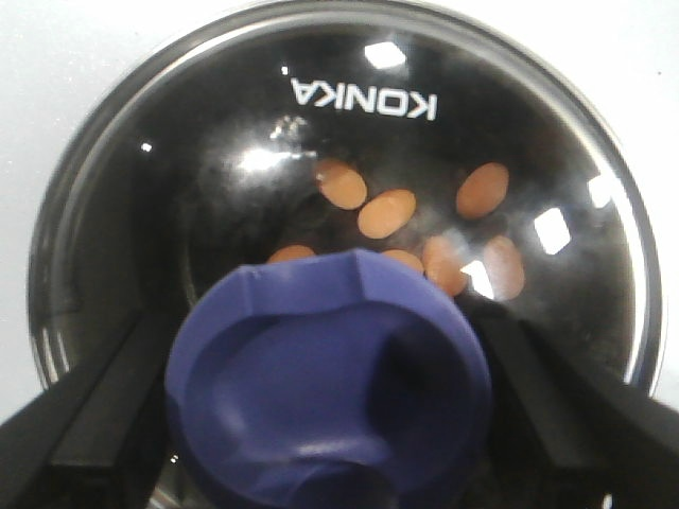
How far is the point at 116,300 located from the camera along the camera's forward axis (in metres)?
0.17

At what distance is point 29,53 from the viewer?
0.23 m

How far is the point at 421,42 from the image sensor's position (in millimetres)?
140

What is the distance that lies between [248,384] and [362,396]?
0.02m

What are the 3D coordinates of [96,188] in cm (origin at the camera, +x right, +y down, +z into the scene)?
(-6.9, -1.2, 14.9)

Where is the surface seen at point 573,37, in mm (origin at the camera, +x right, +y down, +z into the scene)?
(96, -79, 215)

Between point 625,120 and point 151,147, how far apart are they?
190mm

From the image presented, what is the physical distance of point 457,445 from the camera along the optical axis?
0.268 feet

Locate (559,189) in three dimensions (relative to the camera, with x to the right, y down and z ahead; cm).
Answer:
(6.4, -1.2, 15.2)

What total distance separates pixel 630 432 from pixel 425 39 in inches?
4.41

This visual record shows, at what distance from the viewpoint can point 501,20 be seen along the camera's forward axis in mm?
215

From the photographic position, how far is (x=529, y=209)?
0.17m

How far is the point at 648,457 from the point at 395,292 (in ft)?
0.12

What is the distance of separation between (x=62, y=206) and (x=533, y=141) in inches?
5.52

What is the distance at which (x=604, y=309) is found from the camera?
0.15 meters

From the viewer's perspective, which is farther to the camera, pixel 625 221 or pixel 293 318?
pixel 625 221

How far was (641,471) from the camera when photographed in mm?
67

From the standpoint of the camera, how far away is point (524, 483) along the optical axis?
2.99 inches

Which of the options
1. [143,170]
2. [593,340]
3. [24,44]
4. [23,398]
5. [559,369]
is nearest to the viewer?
[559,369]

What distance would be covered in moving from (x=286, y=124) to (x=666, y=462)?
131 millimetres

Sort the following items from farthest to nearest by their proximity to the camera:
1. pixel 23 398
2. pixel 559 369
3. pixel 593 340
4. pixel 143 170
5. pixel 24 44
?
pixel 23 398, pixel 24 44, pixel 593 340, pixel 143 170, pixel 559 369

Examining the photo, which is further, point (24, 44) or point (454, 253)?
point (24, 44)

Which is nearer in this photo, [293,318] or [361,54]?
[293,318]
